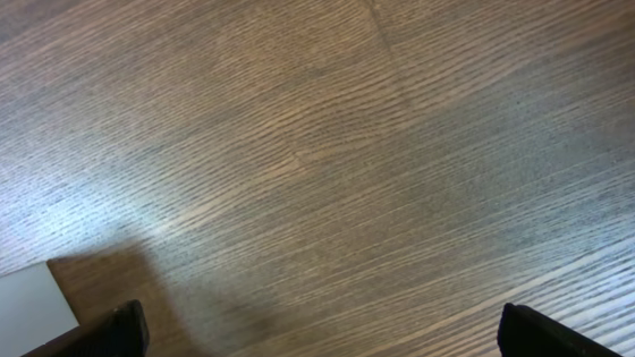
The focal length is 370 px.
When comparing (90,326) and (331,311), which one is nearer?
(90,326)

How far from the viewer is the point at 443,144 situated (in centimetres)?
21.9

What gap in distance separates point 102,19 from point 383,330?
0.26 metres

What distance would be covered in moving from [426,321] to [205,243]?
147 mm

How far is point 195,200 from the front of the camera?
23.2 cm

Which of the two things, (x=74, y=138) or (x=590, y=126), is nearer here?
(x=590, y=126)

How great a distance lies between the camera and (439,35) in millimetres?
217

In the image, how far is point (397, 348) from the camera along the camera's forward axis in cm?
22.8

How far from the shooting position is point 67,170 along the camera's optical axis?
0.24 meters

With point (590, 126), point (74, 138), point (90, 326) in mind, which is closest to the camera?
point (90, 326)

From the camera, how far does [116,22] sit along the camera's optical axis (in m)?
0.23

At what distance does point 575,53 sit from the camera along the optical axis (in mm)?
211

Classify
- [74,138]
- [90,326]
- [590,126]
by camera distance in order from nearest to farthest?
1. [90,326]
2. [590,126]
3. [74,138]

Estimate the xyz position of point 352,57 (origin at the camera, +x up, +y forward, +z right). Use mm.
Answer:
(73, 221, 21)

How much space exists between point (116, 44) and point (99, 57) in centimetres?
1.3

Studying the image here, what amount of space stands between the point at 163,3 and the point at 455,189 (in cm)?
21.0

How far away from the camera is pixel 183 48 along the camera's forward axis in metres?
0.23

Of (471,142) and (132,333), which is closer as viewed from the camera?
(132,333)

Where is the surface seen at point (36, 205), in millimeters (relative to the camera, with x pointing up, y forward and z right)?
(-17, 239, -178)

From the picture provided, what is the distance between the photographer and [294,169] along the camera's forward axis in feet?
0.74

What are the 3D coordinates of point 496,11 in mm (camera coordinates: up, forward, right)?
(99, 214, 106)

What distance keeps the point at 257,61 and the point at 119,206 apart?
0.412ft

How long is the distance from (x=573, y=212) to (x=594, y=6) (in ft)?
0.40
